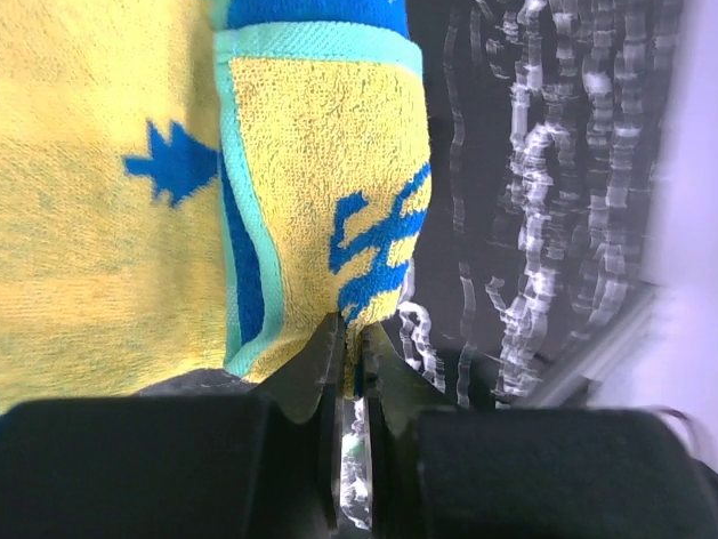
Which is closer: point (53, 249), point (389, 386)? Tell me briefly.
It looks like point (389, 386) is nearer.
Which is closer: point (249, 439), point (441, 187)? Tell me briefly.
It looks like point (249, 439) is nearer.
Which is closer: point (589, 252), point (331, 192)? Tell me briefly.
It looks like point (331, 192) is nearer.
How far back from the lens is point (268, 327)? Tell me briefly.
Roughly 13.4 cm.
